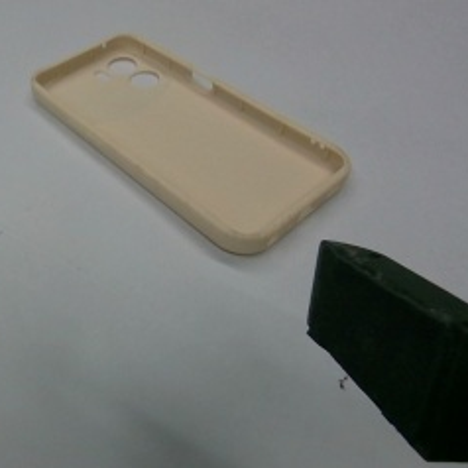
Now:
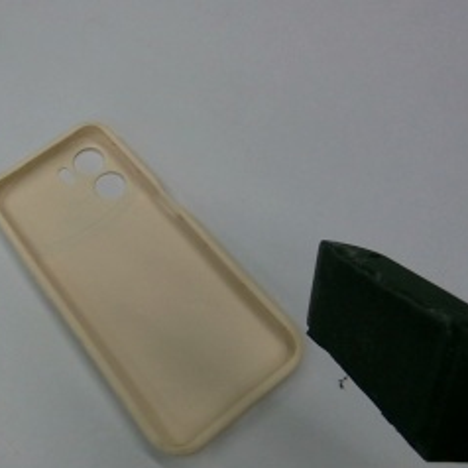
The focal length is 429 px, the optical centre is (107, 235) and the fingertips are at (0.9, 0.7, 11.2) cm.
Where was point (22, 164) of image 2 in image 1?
[65, 60]
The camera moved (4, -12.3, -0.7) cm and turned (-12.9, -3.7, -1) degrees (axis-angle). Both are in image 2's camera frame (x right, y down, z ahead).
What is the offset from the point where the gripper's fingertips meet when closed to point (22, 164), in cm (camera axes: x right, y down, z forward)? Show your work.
Same point in image 1: (65, 60)
Lens distortion: small
With the camera's turn undone = (65, 60) rotated by (12.9, 3.7, 1) degrees = (94, -66)
Parallax in y = -66 - 164 = -230 px
Pixels from centre = -66 - 235 = -301 px
Depth = (focal length * move down - pixels from centre * move ahead) / parallax = (429 * (-12.3) - (-301) * (-0.7)) / (-230) = (-5276.7 - 210.7) / (-230) = -5487.4 / (-230) = 23.9 cm
Right of the camera = (x - centre x) * depth / focal length = (22 - 107) * 23.9 / 429 = -4.7 cm
Down from the camera = (y - centre y) * depth / focal length = (164 - 235) * 23.9 / 429 = -4.0 cm
Offset = (right, down, depth) - fingertips = (-4.7, -4.0, 23.9) - (0.9, 0.7, 11.2) = (-5.6, -4.7, 12.7) cm
Between the fingers? no
